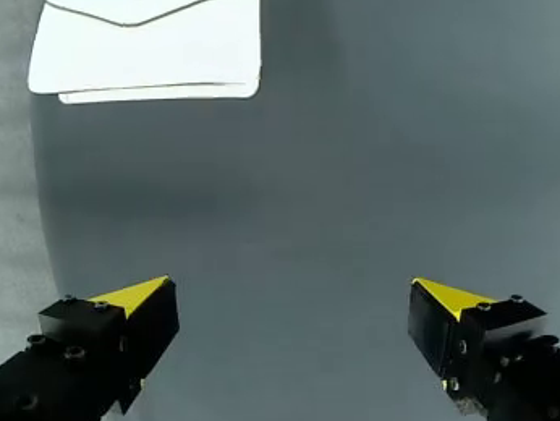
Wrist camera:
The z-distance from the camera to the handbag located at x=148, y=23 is 218 mm.
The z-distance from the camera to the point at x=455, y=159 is 326 mm.
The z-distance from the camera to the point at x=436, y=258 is 345 mm.
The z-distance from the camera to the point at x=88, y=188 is 303 mm.
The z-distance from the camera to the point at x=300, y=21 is 289 mm.
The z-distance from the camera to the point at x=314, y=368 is 357 mm.
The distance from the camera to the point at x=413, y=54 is 302 mm.
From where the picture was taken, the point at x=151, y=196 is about 310 mm away.
